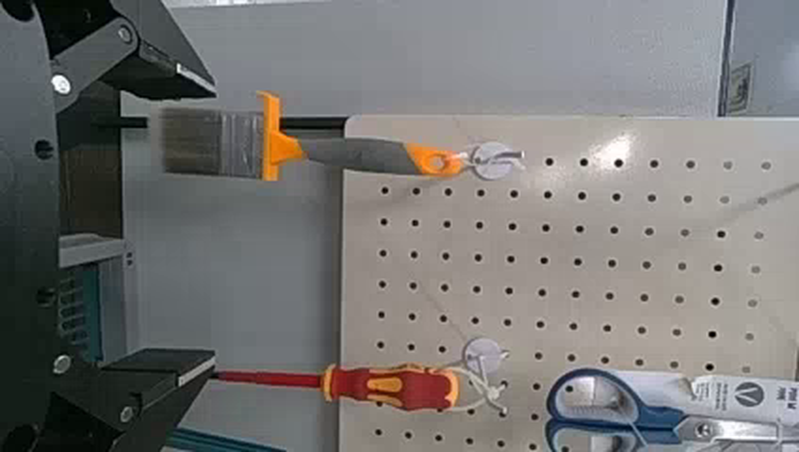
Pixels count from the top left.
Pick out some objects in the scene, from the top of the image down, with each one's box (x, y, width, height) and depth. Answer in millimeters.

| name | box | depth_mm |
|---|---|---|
| white pegboard | [339, 117, 460, 335] | 354 |
| white hook | [445, 337, 64, 77] | 370 |
| red yellow screwdriver | [213, 363, 247, 48] | 290 |
| blue handled scissors | [546, 369, 253, 83] | 335 |

